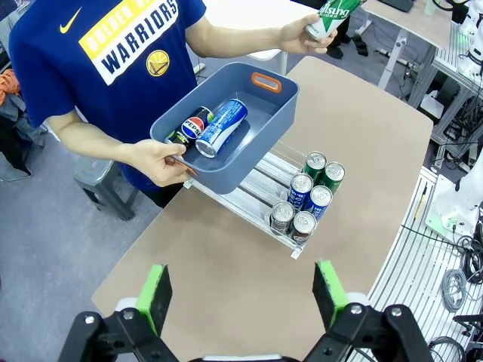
Estimate the blue can near (x=234, y=111)'s real width, not how big it looks in the image. Measure in meters.
0.044 m.

The green can near (x=334, y=173) is how far from the camera (meters)?
0.622 m.

Tell me the distance from the viewpoint to the blue can near (x=234, y=111). Measure in meters.
0.553 m.

